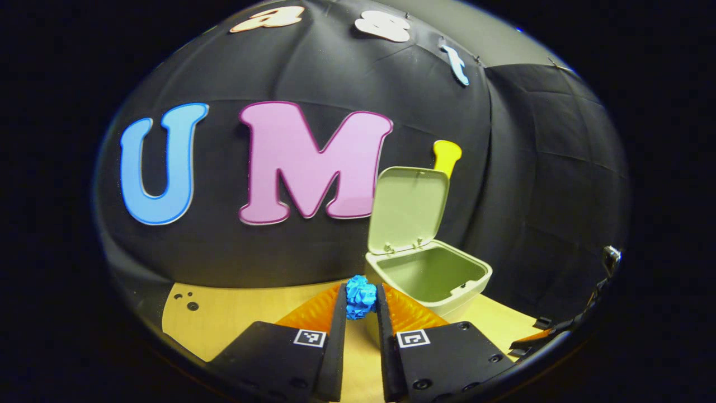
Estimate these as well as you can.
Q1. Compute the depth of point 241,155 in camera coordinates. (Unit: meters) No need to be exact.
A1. 0.31 meters

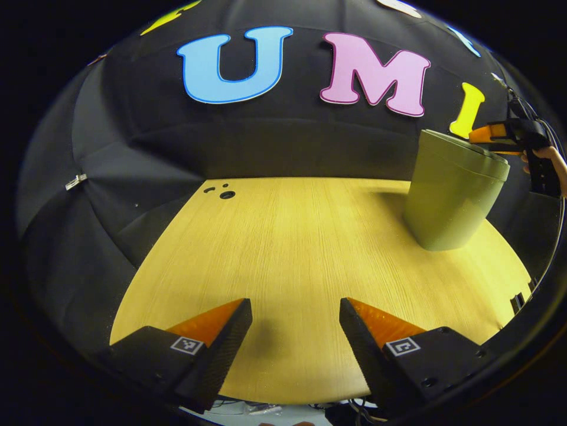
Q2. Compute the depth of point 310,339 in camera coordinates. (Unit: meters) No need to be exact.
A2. 0.22 meters

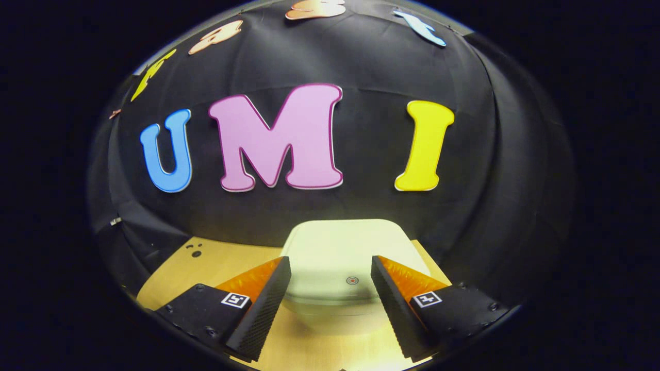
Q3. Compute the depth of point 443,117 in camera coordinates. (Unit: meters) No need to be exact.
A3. 0.33 meters

